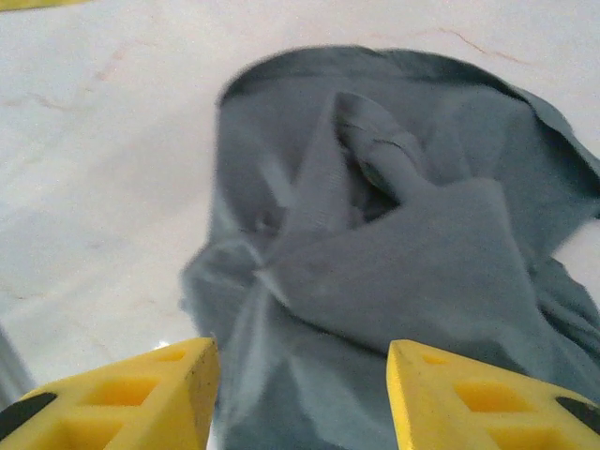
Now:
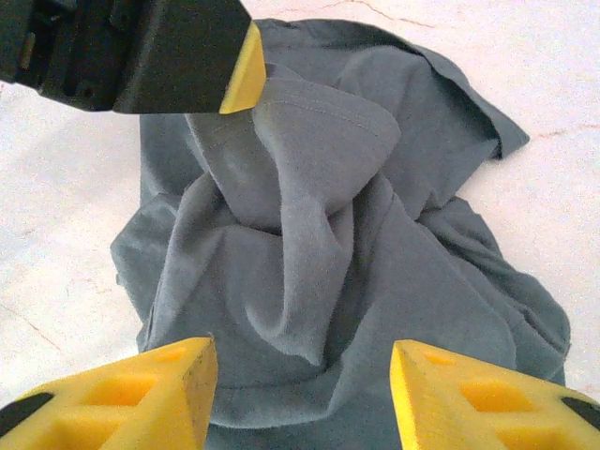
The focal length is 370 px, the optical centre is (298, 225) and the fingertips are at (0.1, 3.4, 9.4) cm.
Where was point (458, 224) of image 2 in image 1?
[558, 294]
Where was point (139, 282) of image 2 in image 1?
[206, 315]
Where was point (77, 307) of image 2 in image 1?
[140, 327]
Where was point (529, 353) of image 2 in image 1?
out of view
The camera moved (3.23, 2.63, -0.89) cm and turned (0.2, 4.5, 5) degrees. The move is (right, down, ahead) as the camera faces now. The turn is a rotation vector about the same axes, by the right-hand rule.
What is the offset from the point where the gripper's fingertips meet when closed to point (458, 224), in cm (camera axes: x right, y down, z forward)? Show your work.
Match in image 1: (558, 294)
Lens distortion: small
With the camera's turn undone = (558, 294) rotated by (-0.2, -4.5, -5) degrees = (522, 271)
Disparity in x = 522 - 458 = 64 px
Pixels from centre = 522 - 298 = 224 px
Depth = (focal length * move right - pixels from centre * move ahead) / disparity = (370 * 3.23 - 224 * (-0.89)) / 64 = (1195.1 - (-199.36)) / 64 = 1394.46 / 64 = 21.8 cm
Right of the camera = (x - centre x) * depth / focal length = (458 - 298) * 21.8 / 370 = 9.4 cm
Down from the camera = (y - centre y) * depth / focal length = (224 - 225) * 21.8 / 370 = -0.1 cm
Offset = (right, down, depth) - fingertips = (9.4, -0.1, 21.8) - (0.1, 3.4, 9.4) = (9.3, -3.5, 12.4) cm
Would the fingertips close on that exact spot? no
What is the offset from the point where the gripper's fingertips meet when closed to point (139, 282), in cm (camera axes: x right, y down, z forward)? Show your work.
Match in image 1: (206, 315)
Lens distortion: small
With the camera's turn undone = (206, 315) rotated by (-0.2, -4.5, -5) degrees = (183, 328)
Disparity in y = 328 - 282 = 46 px
Pixels from centre = 328 - 225 = 103 px
Depth = (focal length * move down - pixels from centre * move ahead) / disparity = (370 * 2.63 - 103 * (-0.89)) / 46 = (973.1 - (-91.67)) / 46 = 1064.77 / 46 = 23.1 cm
Right of the camera = (x - centre x) * depth / focal length = (139 - 298) * 23.1 / 370 = -9.9 cm
Down from the camera = (y - centre y) * depth / focal length = (282 - 225) * 23.1 / 370 = 3.6 cm
Offset = (right, down, depth) - fingertips = (-9.9, 3.6, 23.1) - (0.1, 3.4, 9.4) = (-10.0, 0.2, 13.7) cm
Would the fingertips close on that exact spot? no
